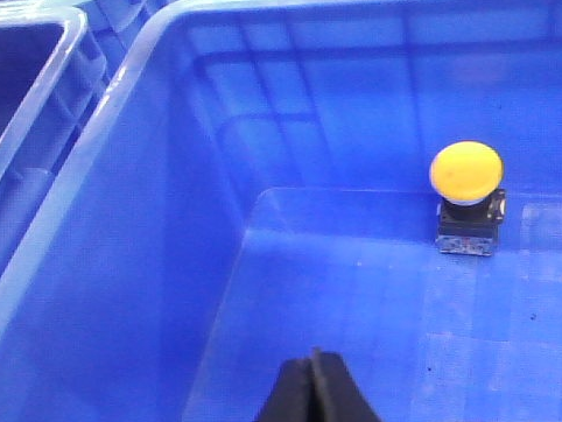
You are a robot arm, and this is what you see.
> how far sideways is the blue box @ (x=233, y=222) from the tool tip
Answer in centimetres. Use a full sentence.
Laterally, the blue box @ (x=233, y=222) lies away from the gripper tips by 5.0 centimetres to the left.
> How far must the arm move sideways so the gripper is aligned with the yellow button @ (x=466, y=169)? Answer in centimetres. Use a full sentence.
Lining my fingers up with the yellow button @ (x=466, y=169) takes a sideways move of 8.5 centimetres to the right.
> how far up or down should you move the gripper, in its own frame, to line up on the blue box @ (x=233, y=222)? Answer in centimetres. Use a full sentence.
The up/down move of the end effector in its own frame that lines it up with the blue box @ (x=233, y=222) is 5.4 centimetres down.
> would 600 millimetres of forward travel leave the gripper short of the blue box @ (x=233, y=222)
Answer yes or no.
no
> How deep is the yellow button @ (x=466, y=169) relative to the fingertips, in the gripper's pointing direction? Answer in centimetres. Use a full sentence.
Moving straight along its axis, the tool tip reaches the level of the yellow button @ (x=466, y=169) after 19.8 centimetres.
